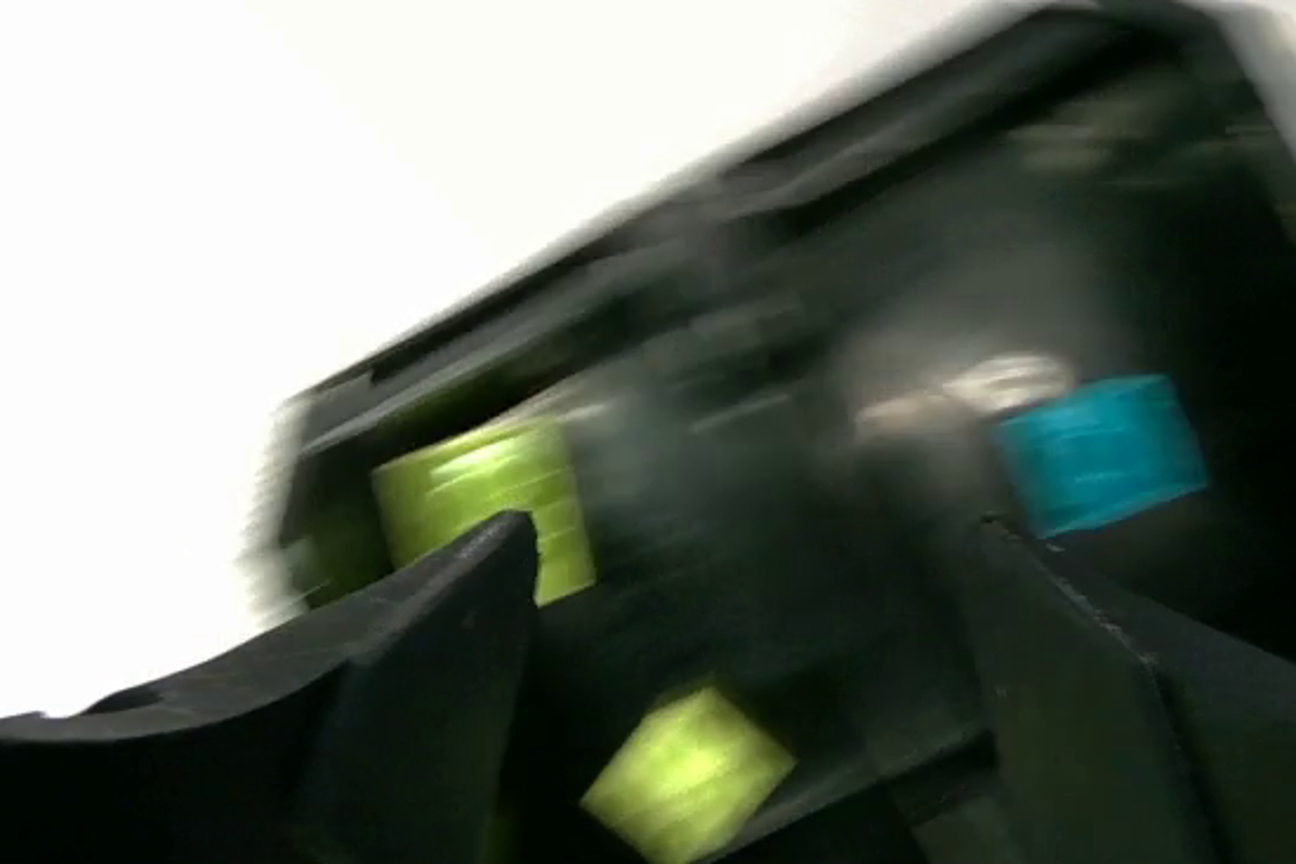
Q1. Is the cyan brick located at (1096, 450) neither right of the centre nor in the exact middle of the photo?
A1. no

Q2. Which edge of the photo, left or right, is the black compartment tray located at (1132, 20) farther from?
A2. left

